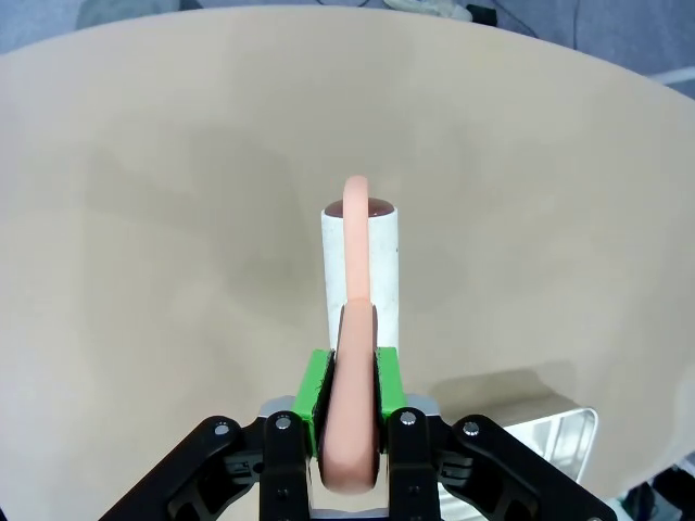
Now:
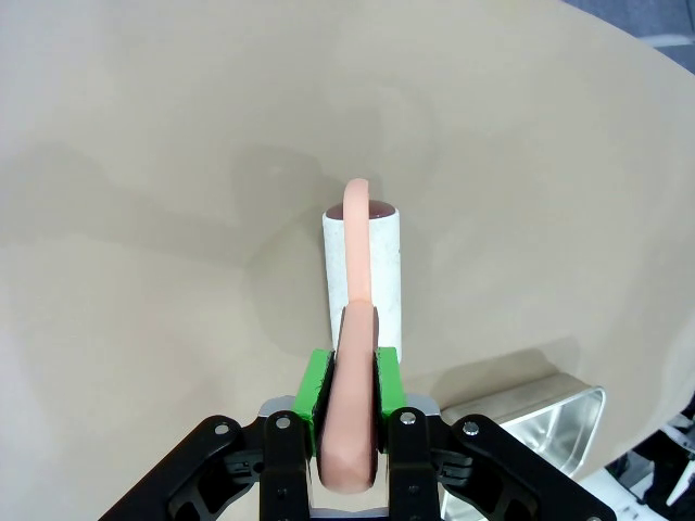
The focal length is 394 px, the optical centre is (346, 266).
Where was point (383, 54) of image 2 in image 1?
[384, 103]
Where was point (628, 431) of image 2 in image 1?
[636, 463]
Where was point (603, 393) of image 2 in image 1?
[595, 416]
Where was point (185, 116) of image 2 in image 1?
[221, 151]
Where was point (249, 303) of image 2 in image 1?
[265, 305]
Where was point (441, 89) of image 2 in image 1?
[435, 132]
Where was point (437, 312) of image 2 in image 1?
[430, 326]
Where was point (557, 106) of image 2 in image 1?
[548, 144]
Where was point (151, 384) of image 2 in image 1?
[179, 368]
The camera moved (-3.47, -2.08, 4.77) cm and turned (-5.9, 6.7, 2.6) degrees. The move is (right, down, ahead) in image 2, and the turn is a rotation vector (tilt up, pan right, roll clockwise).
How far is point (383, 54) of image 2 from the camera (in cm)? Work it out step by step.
In image 1: (384, 103)
Lens distortion: too large to triangulate
Depth ~ 23.5 cm
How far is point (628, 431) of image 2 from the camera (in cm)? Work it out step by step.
In image 1: (636, 463)
Lens distortion: too large to triangulate
Depth ~ 46.6 cm
